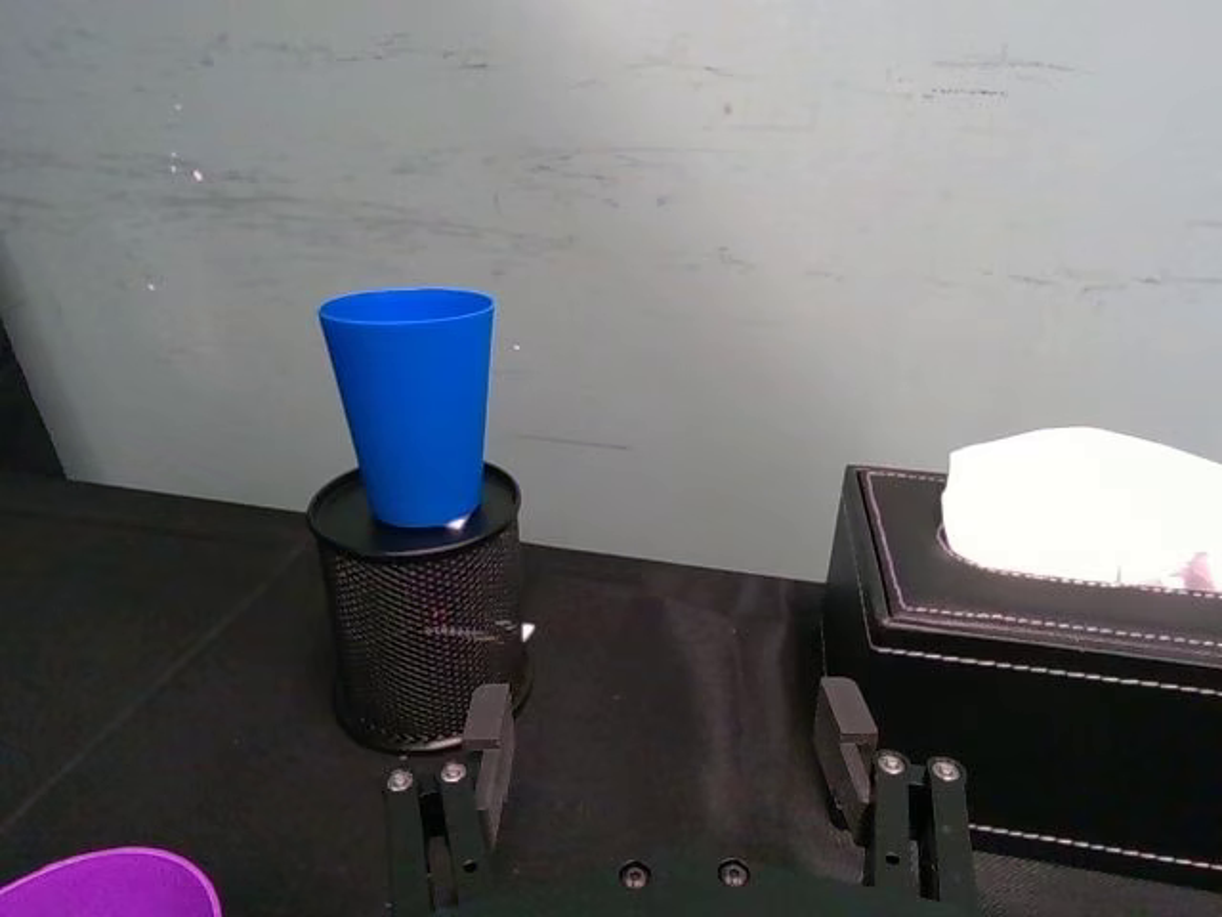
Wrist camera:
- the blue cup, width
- 5.0cm
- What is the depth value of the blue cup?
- 25.0cm
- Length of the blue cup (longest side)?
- 9.3cm
